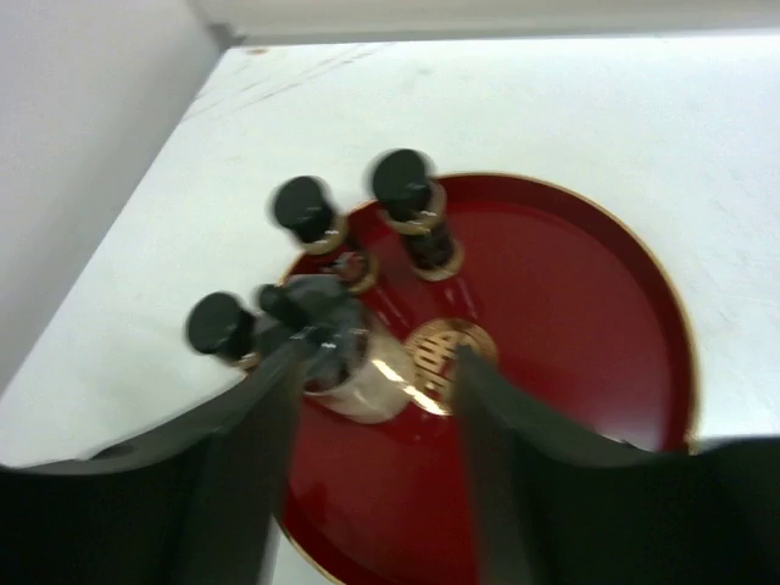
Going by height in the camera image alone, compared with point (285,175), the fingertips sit lower.
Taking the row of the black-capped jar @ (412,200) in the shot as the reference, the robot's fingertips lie below it.
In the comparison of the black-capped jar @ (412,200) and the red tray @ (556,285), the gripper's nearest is the black-capped jar.
